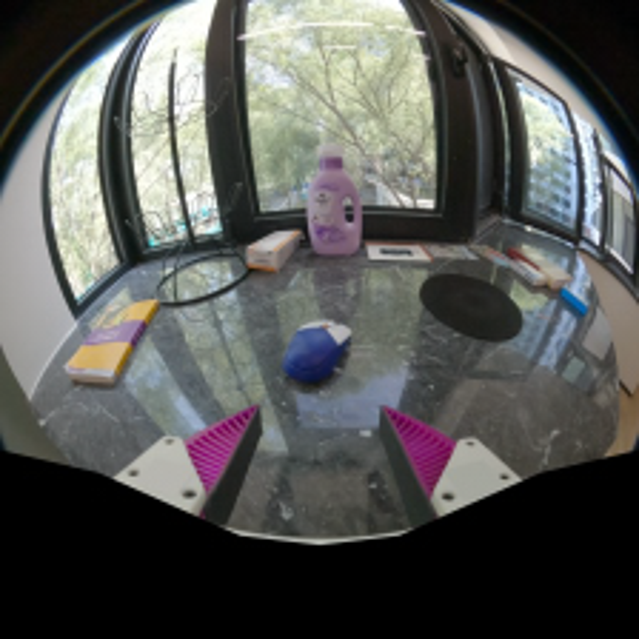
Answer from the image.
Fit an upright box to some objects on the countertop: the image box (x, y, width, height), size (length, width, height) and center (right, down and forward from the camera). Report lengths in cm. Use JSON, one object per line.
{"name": "blue computer mouse", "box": [282, 320, 69, 62], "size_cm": [9.0, 5.4, 4.1], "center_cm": [0.1, 3.9, 30.4]}

